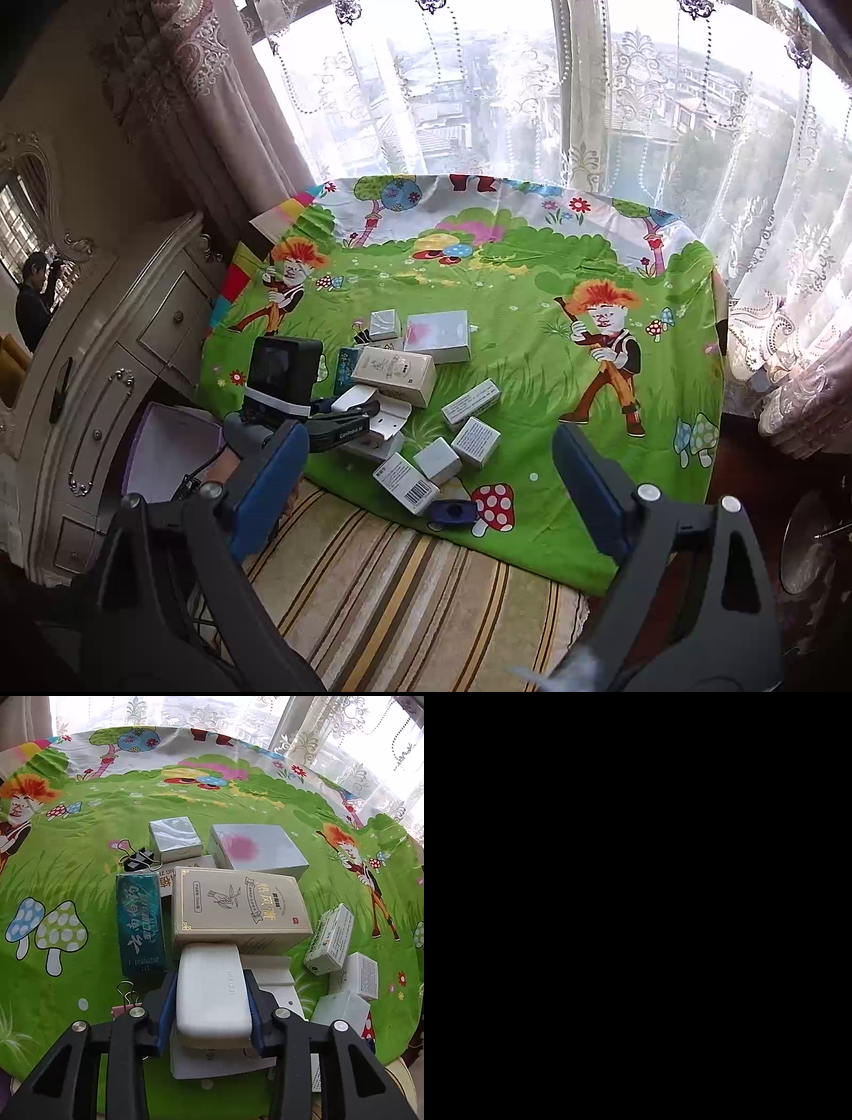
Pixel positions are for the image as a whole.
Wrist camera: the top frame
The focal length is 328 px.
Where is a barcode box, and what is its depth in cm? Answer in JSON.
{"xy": [405, 483], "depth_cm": 32.9}
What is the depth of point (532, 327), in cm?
47.1
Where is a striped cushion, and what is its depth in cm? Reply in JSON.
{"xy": [400, 586], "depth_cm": 24.3}
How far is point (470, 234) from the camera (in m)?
0.627
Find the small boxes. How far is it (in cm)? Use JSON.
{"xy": [475, 442], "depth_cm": 34.3}
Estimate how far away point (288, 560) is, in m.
0.265
